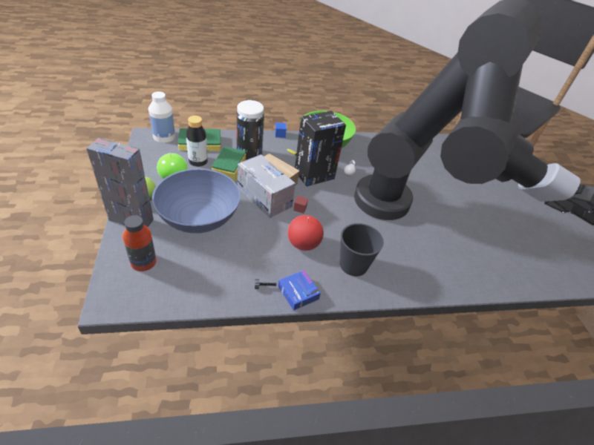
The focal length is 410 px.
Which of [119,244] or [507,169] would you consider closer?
[507,169]

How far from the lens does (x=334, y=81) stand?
2813 mm

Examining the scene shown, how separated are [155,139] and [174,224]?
37.9cm

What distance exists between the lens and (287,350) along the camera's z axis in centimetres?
137.5

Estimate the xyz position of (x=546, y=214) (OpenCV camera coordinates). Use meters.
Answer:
(0.623, -0.019, 1.024)

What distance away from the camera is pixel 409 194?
3.178 feet

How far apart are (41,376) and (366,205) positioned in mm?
1094

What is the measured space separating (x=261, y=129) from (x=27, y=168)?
144.5 centimetres

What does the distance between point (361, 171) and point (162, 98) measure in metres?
0.53

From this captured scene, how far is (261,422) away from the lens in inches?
10.68

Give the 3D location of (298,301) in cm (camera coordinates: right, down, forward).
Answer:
(0.3, 14.3, 74.0)

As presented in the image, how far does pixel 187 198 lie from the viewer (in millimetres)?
915

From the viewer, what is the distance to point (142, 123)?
7.299 feet

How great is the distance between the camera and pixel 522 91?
6.322ft

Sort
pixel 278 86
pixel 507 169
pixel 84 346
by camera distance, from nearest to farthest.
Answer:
pixel 507 169
pixel 84 346
pixel 278 86

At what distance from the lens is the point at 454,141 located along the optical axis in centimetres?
66.4

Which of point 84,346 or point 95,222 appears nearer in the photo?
point 84,346

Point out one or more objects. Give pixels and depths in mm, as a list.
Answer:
- sponge (229, 162): 978 mm
- box (319, 147): 932 mm
- cup (359, 243): 840 mm
- bottle (197, 142): 967 mm
